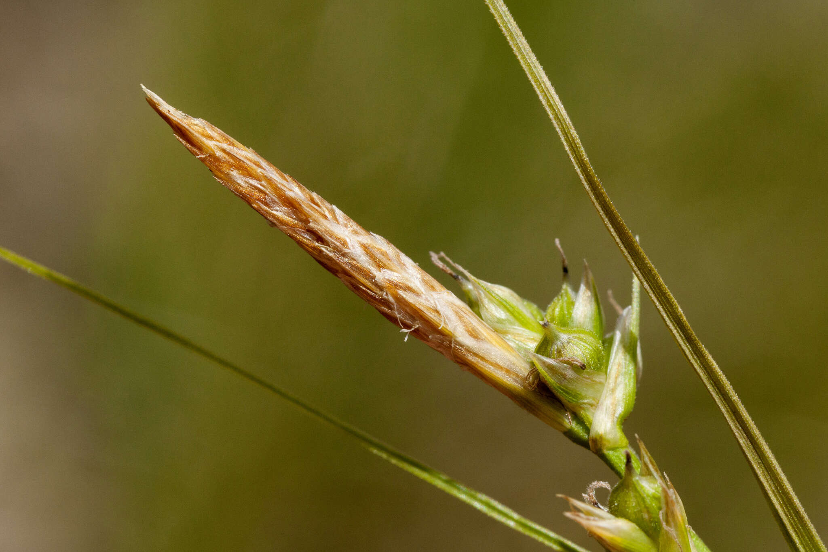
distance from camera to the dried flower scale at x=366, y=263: 0.6 in.
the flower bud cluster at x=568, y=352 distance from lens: 0.7 in.
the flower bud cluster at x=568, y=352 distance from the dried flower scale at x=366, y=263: 0.2 in.
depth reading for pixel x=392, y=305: 0.6 in.
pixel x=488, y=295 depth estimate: 0.7 in.
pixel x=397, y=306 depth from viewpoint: 0.6 in.
